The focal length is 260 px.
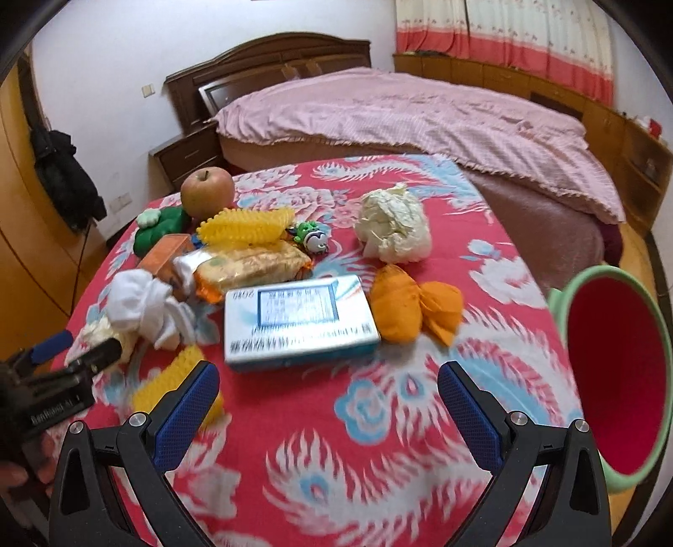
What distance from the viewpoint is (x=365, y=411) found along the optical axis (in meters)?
0.14

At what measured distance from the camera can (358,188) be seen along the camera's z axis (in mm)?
299

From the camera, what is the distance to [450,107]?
2.698 ft

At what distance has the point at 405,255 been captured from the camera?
186 millimetres

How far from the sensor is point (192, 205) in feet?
0.88

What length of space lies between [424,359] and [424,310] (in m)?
0.03

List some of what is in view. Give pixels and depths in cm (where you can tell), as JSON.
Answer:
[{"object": "blue-and-white box", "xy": [299, 320], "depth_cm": 15.1}, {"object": "orange wad", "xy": [412, 312], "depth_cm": 15.1}, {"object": "snack wrapper", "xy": [248, 265], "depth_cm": 18.0}, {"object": "bed", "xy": [400, 110]}]

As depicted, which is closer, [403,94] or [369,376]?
[369,376]

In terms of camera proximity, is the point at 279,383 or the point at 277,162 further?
the point at 277,162

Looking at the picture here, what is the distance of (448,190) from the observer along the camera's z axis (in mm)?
273

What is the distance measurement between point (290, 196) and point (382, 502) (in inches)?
12.48

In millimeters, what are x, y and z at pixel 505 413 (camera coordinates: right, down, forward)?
(59, 42, 65)

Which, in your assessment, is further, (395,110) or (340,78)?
(340,78)

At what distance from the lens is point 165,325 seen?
0.551ft

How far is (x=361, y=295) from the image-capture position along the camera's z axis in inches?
6.48

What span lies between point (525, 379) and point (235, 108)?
1807 mm

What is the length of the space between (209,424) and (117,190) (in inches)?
78.72

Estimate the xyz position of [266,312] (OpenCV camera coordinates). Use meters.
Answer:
(-0.039, 0.014, 0.152)
